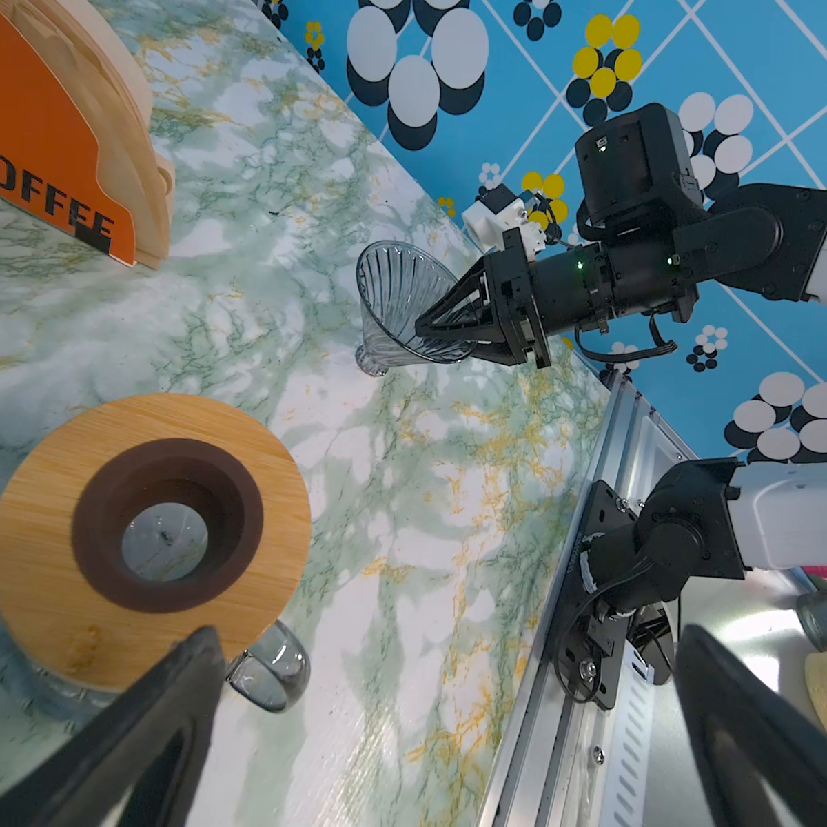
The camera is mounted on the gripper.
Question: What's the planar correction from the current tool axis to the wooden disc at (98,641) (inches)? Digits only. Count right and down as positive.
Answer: -4.1, 1.6

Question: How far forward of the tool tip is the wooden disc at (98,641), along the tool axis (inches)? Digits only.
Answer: 1.3

